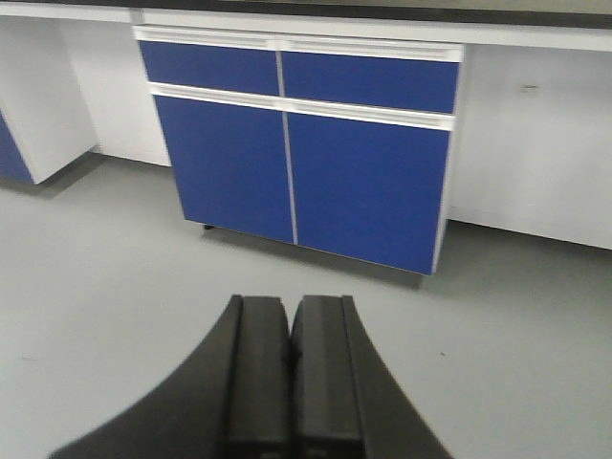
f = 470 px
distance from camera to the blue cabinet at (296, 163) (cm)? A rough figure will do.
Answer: Roughly 119 centimetres
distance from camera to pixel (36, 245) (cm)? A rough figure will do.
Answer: Roughly 164 centimetres
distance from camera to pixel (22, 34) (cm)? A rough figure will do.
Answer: Roughly 158 centimetres
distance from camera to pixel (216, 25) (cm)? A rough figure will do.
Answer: Roughly 103 centimetres
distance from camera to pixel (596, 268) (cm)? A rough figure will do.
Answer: Roughly 139 centimetres
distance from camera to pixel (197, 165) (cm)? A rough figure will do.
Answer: Roughly 134 centimetres
